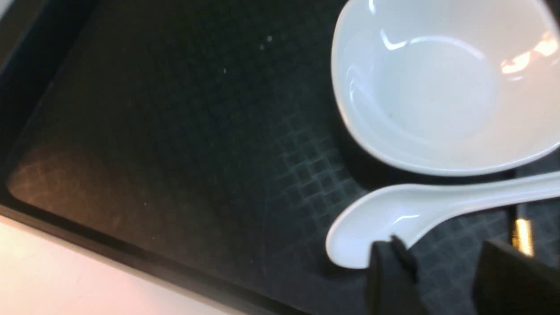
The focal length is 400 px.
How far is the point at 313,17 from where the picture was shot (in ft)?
0.986

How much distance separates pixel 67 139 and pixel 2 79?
5.7 centimetres

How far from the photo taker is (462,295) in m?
0.223

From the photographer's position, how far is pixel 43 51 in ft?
0.977

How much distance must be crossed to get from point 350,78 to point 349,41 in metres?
0.022

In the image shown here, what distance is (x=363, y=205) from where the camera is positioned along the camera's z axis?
23.7cm

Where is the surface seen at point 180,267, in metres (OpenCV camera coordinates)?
(-0.061, 0.067, 0.248)

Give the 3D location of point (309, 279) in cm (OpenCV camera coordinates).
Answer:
(1.7, 7.2, 23.6)

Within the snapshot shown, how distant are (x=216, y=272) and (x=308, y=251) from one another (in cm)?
5.7

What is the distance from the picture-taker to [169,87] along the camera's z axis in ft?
0.964

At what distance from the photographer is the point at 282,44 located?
0.969ft

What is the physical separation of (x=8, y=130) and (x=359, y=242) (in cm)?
24.9

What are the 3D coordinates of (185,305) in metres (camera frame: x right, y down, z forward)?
(-0.056, 0.089, 0.242)

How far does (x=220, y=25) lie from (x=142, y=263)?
0.179m

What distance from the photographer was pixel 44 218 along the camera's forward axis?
269mm

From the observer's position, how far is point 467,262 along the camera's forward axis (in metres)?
0.228

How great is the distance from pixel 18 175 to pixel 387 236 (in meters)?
0.250

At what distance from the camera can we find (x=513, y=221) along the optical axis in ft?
0.760
